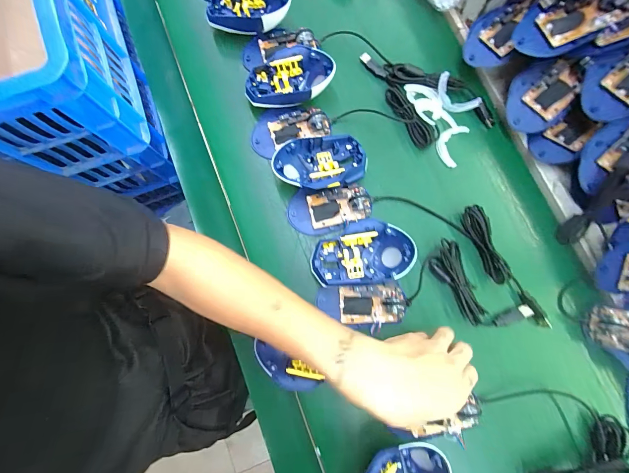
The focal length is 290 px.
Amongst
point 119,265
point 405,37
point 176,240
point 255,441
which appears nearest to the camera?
point 119,265

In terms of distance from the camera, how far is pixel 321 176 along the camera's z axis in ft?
1.163

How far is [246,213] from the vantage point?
0.391 m

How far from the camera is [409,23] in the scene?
0.446m

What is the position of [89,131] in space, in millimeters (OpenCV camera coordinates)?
(-278, -129, 359)

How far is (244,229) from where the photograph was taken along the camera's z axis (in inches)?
15.34

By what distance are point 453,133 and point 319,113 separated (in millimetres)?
187

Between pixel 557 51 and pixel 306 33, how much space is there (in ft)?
0.997

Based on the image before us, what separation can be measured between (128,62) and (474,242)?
0.569 m

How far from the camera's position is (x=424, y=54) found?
0.453m

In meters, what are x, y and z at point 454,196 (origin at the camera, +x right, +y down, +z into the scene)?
(0.188, -0.054, 0.391)

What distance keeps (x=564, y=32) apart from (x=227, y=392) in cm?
59.9

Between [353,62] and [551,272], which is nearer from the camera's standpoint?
[551,272]

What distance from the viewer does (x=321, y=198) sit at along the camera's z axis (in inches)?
15.10

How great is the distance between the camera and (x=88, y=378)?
0.301m

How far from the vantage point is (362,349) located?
250 mm

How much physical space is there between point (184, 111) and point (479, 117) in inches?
16.24

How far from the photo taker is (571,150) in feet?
1.212

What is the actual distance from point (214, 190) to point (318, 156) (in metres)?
0.149

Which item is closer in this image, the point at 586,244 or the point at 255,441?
the point at 586,244

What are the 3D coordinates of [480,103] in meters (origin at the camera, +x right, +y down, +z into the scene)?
(0.226, -0.181, 0.396)

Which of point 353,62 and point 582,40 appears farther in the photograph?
point 353,62

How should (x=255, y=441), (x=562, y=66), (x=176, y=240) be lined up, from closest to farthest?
(x=176, y=240)
(x=562, y=66)
(x=255, y=441)
